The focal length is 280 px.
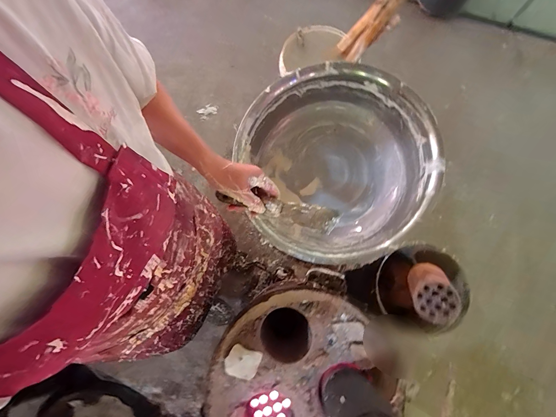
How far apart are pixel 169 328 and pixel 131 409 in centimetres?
93.1

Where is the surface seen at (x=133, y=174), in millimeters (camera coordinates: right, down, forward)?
(-141, -33, 274)

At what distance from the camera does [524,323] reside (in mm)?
1333

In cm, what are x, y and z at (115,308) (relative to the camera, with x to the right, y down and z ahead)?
(-16.5, 10.2, 28.5)

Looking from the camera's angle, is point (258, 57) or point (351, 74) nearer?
point (351, 74)

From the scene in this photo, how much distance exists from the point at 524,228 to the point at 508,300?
1.252ft

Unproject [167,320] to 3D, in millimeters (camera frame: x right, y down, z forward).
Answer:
(-225, 229, 569)

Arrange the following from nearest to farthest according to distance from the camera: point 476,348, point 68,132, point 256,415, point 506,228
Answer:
point 68,132
point 256,415
point 476,348
point 506,228

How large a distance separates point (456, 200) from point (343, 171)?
96.4 cm

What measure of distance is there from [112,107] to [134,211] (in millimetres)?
99

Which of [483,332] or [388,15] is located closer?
[388,15]

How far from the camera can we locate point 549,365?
1280 millimetres

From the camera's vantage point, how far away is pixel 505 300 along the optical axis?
4.455 feet

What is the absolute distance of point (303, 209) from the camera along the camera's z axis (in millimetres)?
491

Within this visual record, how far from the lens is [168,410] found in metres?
1.262

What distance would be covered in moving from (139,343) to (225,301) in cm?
81.5

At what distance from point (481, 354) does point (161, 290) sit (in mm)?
1514

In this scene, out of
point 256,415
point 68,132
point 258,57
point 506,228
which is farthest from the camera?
point 258,57

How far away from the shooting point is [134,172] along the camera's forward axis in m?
0.276

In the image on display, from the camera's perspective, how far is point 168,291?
0.448m

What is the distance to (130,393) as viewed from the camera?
1.273 m

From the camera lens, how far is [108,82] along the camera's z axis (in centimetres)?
25.6
